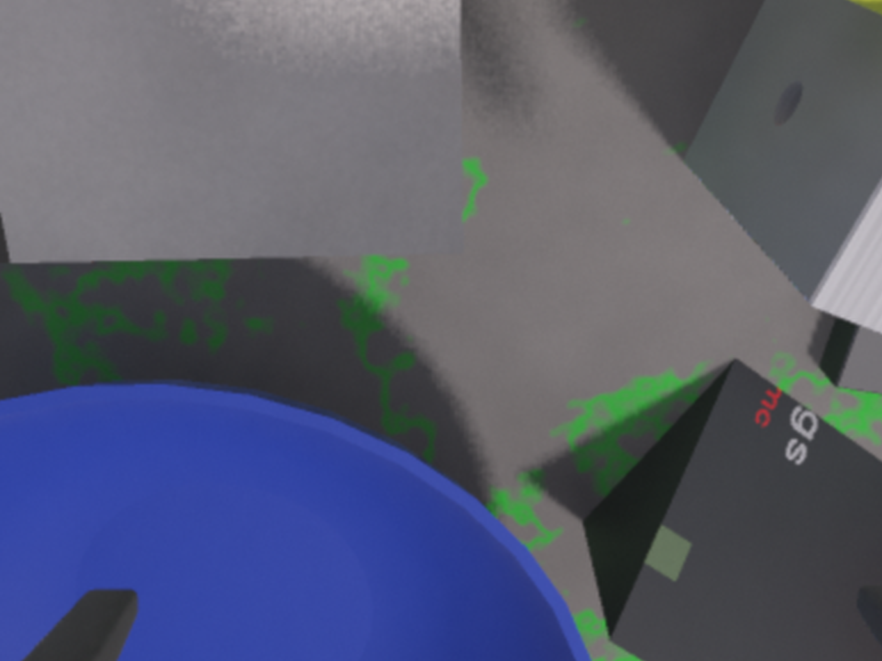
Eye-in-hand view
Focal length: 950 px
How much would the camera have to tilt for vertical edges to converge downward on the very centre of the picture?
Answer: 26 deg.
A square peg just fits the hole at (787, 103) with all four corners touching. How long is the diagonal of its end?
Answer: 9 mm.
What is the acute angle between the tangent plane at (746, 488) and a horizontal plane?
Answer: 35 deg.
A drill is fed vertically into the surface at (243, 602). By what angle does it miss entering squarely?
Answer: 0 deg.
